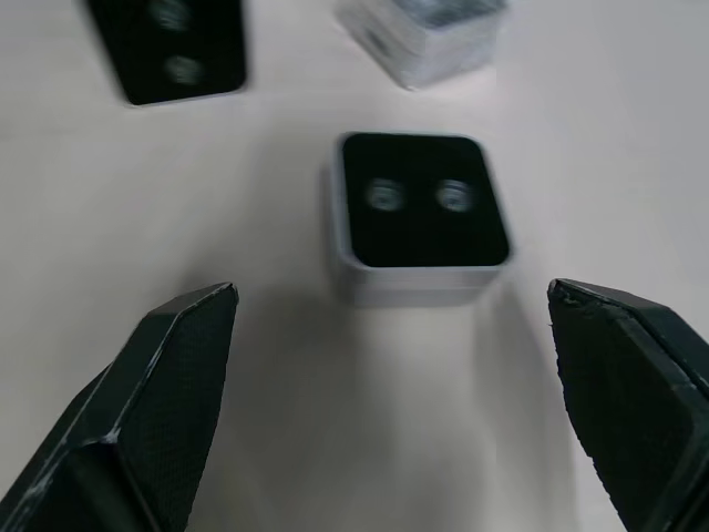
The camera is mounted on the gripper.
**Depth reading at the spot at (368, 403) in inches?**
4.3 inches

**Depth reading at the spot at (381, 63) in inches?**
6.7 inches

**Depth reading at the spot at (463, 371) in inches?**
4.6 inches

